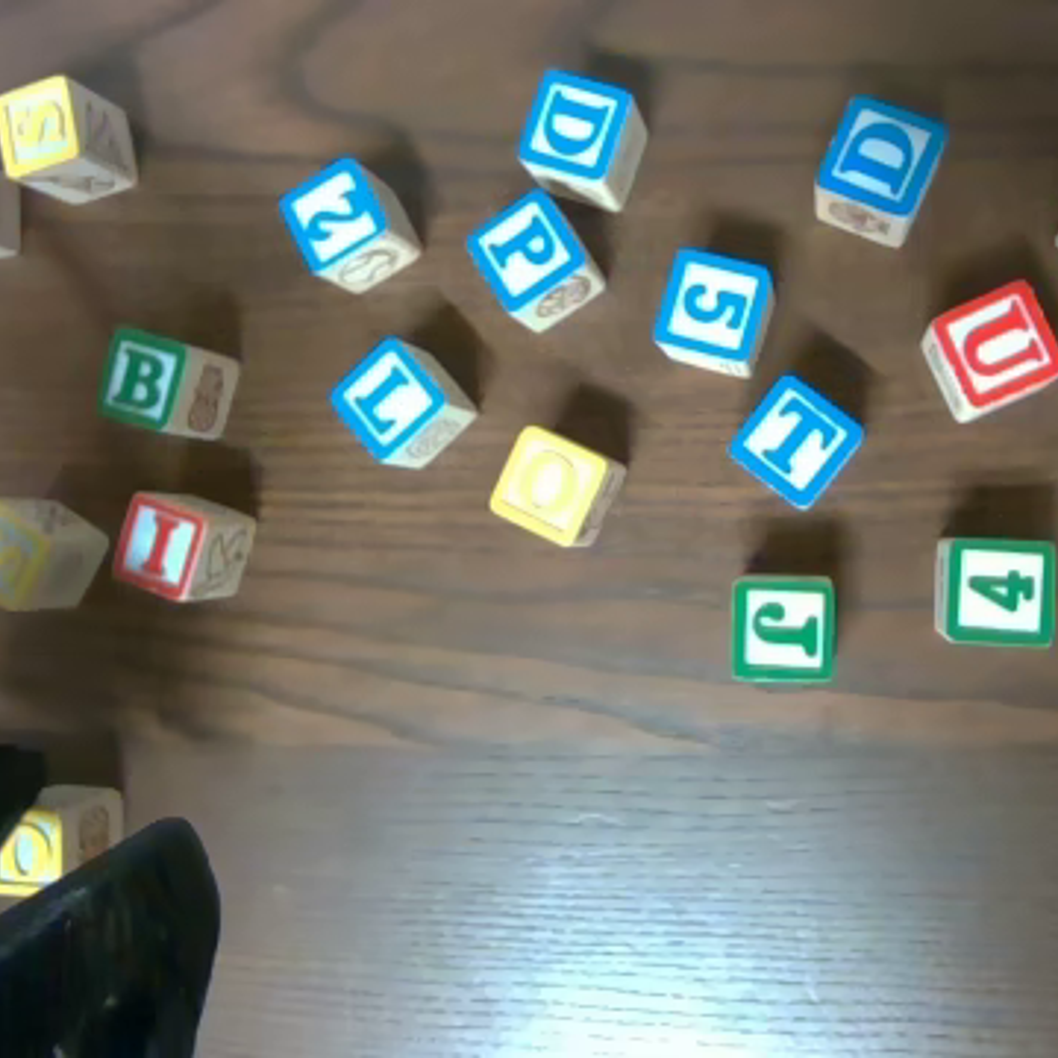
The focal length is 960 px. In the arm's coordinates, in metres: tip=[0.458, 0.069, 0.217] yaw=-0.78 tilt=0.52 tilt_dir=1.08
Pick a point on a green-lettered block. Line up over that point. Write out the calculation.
Green-lettered block: pixel (780, 603)
Going straight down, the gripper lands at: (771, 684)
Offset right in the image ≈ 0.002 m
Offset up in the image ≈ 0.024 m
Image right, in the arm's axes = (cos(yaw), sin(yaw)) = (cos(-0.78), sin(-0.78)) = (0.711, -0.703)
Image up, in the arm's axes = (-sin(yaw), cos(yaw)) = (0.703, 0.711)
Move = offset right * image right + offset up * image up = 0.002 * (0.711, -0.703) + 0.024 * (0.703, 0.711) = (0.018, 0.016) m
Goal = tip + move = (0.458, 0.069) + (0.018, 0.016) = (0.476, 0.085) m
Distance to move = sqrt(0.018^2 + 0.016^2) = 0.024 m
Lined up to begin with (within 0.02 m)? 0.024 >= 0.02, so no
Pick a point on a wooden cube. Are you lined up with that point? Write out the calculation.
Wooden cube: pixel (69, 157)
Going straight down, the gripper lands at: (771, 684)
Offset right in the image ≈ -0.240 m
Offset up in the image ≈ 0.176 m
Image right, in the arm's axes = (cos(yaw), sin(yaw)) = (cos(-0.78), sin(-0.78)) = (0.711, -0.703)
Image up, in the arm's axes = (-sin(yaw), cos(yaw)) = (0.703, 0.711)
Move = offset right * image right + offset up * image up = -0.240 * (0.711, -0.703) + 0.176 * (0.703, 0.711) = (-0.047, 0.294) m
Goal = tip + move = (0.458, 0.069) + (-0.047, 0.294) = (0.411, 0.363) m
Distance to move = sqrt((-0.047)^2 + 0.294^2) = 0.298 m
Lined up (within 0.02 m)? 0.298 >= 0.02, so no
